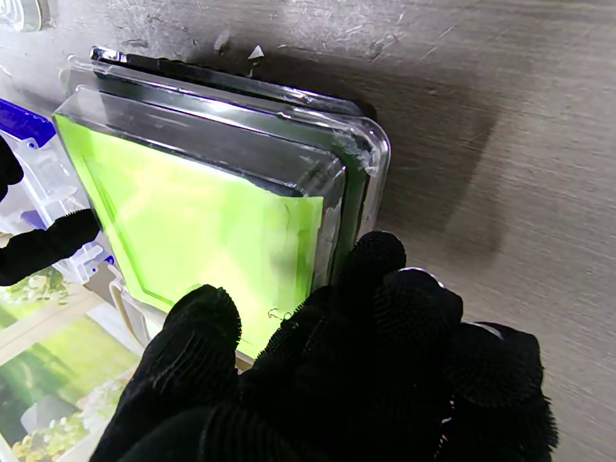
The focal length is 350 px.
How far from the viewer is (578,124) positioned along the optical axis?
11.2 centimetres

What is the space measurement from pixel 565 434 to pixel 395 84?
184mm

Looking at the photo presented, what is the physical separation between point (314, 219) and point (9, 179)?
168 millimetres

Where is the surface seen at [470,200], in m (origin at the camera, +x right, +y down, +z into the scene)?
(0.062, -0.012, 0.142)

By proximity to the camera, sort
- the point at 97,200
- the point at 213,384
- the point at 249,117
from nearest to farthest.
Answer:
the point at 213,384 < the point at 249,117 < the point at 97,200

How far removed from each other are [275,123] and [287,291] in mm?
69

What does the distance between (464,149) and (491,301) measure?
70 millimetres

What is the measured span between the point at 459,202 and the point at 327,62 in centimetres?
7.6

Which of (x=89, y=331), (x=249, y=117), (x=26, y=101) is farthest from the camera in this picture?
(x=89, y=331)

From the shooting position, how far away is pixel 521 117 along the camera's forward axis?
0.119 metres

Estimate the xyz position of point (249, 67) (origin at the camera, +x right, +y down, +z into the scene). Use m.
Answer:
(-0.027, -0.075, 0.164)

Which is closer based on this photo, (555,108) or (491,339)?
(491,339)

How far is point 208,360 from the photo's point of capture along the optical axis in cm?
8.5

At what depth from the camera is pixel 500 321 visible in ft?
0.534

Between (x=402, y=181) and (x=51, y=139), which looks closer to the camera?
(x=402, y=181)

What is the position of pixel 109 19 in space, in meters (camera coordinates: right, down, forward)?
(-0.115, -0.122, 0.197)

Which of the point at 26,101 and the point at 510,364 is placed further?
the point at 26,101

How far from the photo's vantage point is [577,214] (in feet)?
0.409

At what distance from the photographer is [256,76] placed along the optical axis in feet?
0.537

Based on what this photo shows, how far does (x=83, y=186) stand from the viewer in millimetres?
179

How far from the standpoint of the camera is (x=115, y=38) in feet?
0.665

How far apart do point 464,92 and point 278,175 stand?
6.8 centimetres

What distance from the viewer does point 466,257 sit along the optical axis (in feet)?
0.511
